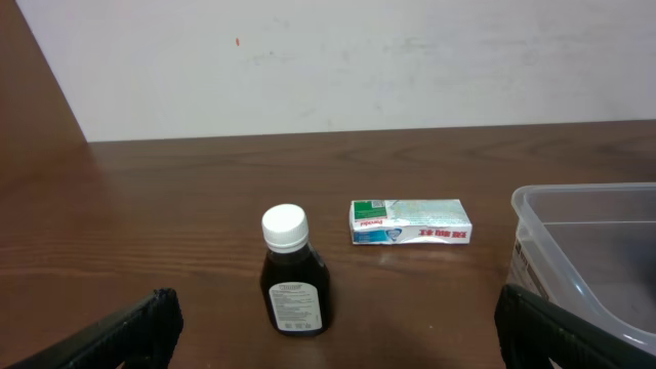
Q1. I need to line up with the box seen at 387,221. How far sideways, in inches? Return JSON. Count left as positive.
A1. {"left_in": -2.3}

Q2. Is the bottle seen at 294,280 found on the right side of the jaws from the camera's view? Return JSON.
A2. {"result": false}

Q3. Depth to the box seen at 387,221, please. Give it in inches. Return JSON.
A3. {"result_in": 13.2}

